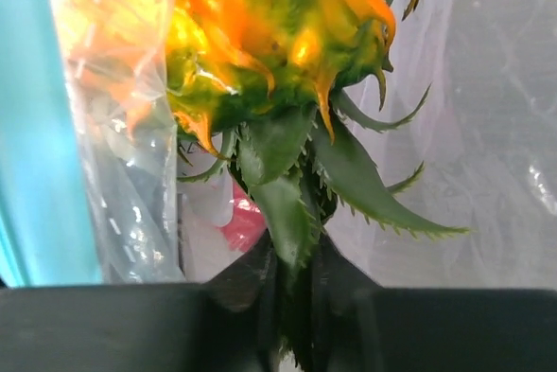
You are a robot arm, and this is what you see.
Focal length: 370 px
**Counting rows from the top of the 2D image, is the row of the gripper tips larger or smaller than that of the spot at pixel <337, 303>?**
smaller

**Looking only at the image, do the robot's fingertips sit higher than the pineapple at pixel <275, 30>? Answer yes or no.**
no

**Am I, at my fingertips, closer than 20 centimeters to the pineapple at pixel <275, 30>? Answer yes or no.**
yes

